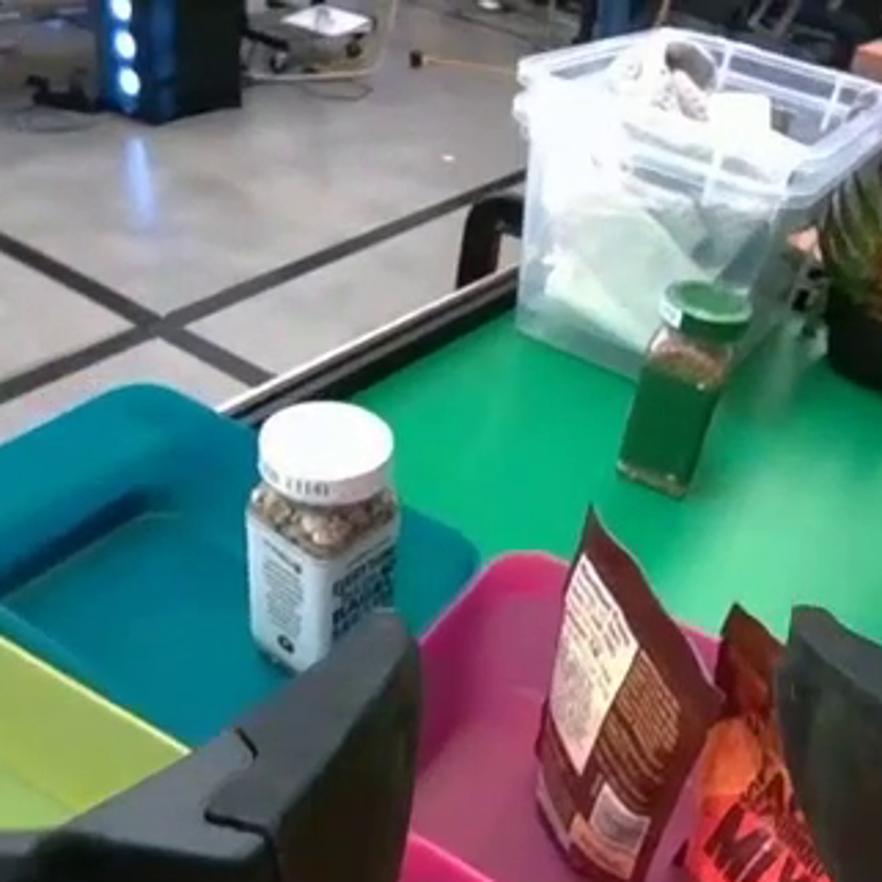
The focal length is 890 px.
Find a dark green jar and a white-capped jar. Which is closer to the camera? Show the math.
Dark green jar: pixel (704, 314), depth: about 43.2 cm
White-capped jar: pixel (325, 517), depth: about 30.1 cm
Comparison: 30.1 < 43.2
Closer to the camera: white-capped jar
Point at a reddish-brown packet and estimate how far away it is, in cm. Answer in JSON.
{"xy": [630, 704], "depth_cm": 25.6}
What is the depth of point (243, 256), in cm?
244.2
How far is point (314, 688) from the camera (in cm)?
8.1
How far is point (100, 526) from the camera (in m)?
0.394
